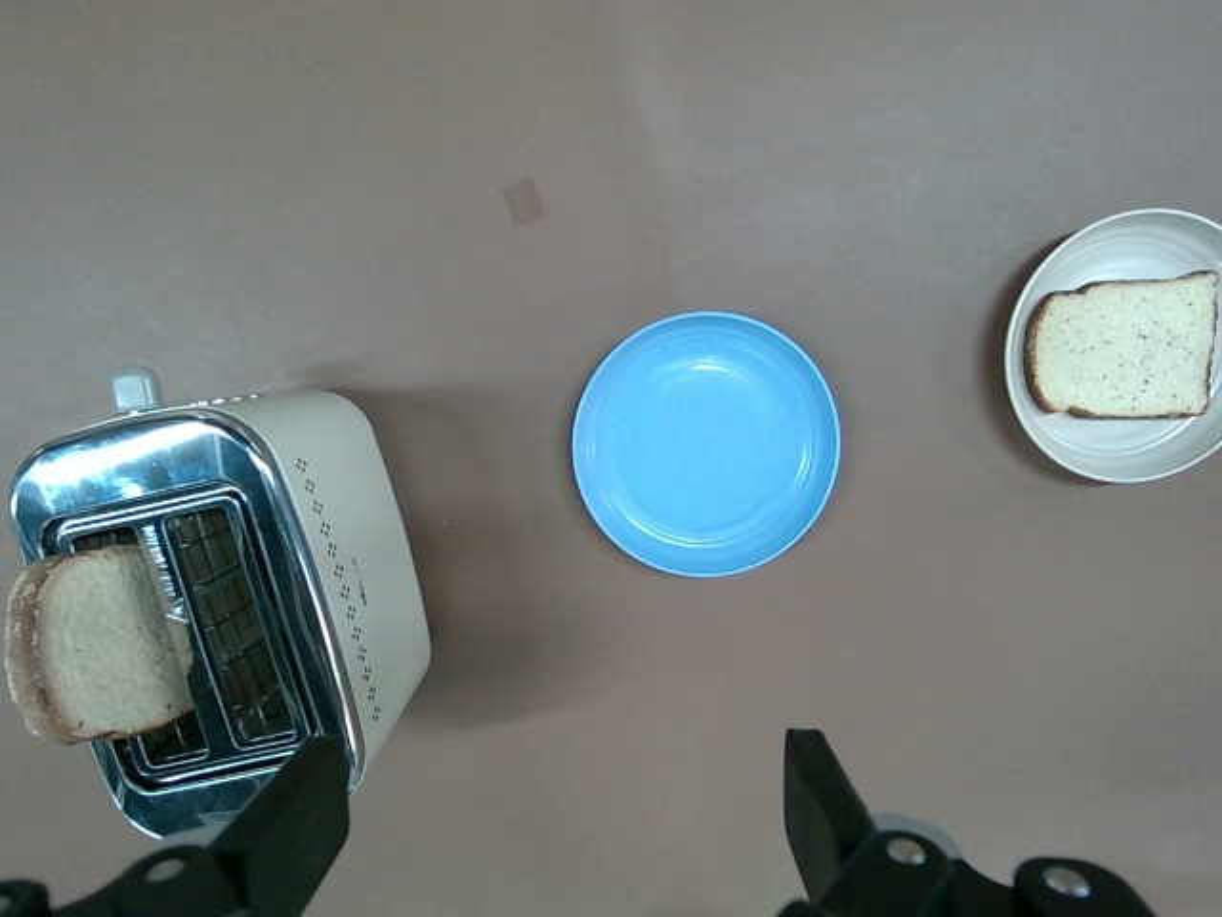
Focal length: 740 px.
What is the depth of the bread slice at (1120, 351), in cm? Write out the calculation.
Real size ≈ 10.0 cm
Opposite edges: (1120, 281), (1120, 417)
Size in the image = 417 - 281 = 136 px
Depth = focal length * real size / size in the image = 740 * 10.0 / 136 = 54.4 cm
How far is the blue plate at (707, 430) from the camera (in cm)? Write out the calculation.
Real size ≈ 19.9 cm
Opposite edges: (573, 444), (839, 444)
Size in the image = 839 - 573 = 266 px
Depth = focal length * real size / size in the image = 740 * 19.9 / 266 = 55.4 cm
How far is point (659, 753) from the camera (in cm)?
61.7
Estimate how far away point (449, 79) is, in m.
0.53
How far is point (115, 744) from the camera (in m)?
0.42
